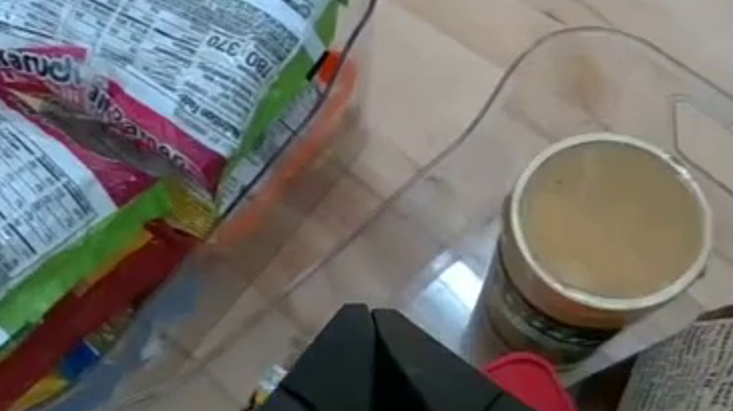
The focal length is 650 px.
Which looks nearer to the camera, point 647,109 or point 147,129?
point 147,129

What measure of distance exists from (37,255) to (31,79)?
0.255 ft

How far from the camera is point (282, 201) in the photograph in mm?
340

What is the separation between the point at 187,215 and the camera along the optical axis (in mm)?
252

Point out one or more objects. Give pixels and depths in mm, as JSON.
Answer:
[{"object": "small brown packet", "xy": [731, 373], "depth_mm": 197}, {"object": "jar", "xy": [611, 241], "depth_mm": 202}]

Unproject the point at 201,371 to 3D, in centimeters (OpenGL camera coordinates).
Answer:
(-8.0, -8.1, -30.7)

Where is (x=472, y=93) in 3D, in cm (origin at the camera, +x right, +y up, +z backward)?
(5.6, 6.0, -35.8)

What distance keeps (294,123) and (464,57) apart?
5.74 inches

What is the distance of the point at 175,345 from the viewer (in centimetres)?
31.3

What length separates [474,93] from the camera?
0.358 meters

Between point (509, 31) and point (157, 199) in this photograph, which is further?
point (509, 31)

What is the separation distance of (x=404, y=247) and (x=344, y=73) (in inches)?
3.79

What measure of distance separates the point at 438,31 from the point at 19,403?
0.926ft

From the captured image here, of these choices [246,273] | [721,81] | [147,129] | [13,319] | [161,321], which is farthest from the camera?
[721,81]

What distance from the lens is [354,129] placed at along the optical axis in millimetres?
354

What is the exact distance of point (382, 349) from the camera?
3.44 inches

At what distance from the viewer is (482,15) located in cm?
37.8

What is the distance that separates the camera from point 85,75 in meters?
0.233
